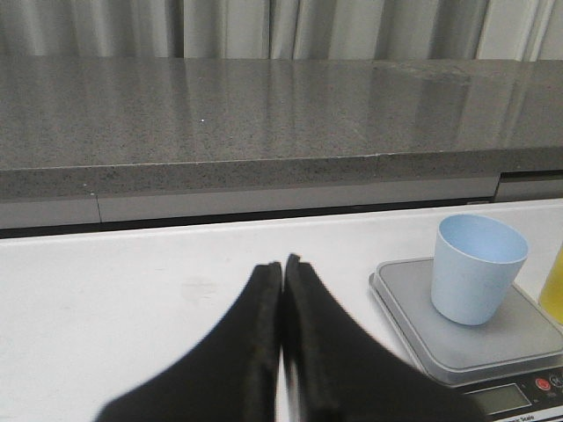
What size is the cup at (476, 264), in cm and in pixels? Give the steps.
Real size ~ 10.0 cm
Opposite edges: (463, 324), (488, 217)
Size in pixels = sqrt((488 - 463)**2 + (324 - 217)**2) = 110 px
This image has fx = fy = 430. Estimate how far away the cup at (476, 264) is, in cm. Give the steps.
Distance from the camera = focal length * real size / size in pixels = 430 * 10.0 / 110 = 39.1 cm
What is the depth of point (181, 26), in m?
1.055
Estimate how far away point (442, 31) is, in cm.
120.2
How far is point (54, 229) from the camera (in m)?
0.564
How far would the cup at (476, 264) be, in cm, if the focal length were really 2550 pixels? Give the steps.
Distance from the camera = focal length * real size / size in pixels = 2550 * 10.0 / 110 = 231.8 cm
